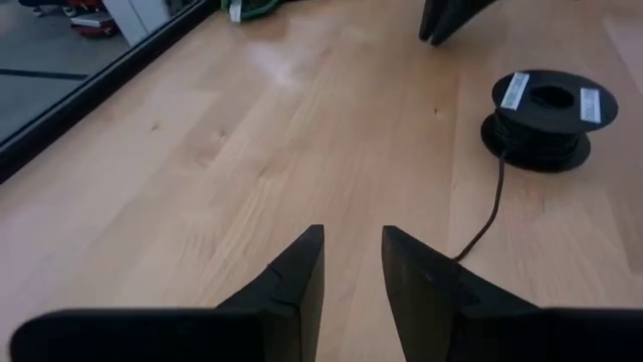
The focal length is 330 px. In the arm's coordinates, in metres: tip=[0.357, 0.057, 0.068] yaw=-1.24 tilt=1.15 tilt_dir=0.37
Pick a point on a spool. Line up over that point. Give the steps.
Spool: pixel (548, 116)
Where the gripper would land: (358, 324)
Gap right in the image ~ 0.121 m
Gap up in the image ~ 0.099 m
Image right, in the arm's axes = (cos(yaw), sin(yaw)) = (cos(-1.24), sin(-1.24)) = (0.325, -0.946)
Image up, in the arm's axes = (-sin(yaw), cos(yaw)) = (0.946, 0.325)
Move = gap right * image right + gap up * image up = 0.121 * (0.325, -0.946) + 0.099 * (0.946, 0.325) = (0.133, -0.082) m
New position = tip + move = (0.357, 0.057) + (0.133, -0.082) = (0.490, -0.025) m
Length of the move = sqrt(0.133**2 + (-0.082)**2) = 0.156 m
Lined up already (within 0.02 m)? 0.156 >= 0.02, so no
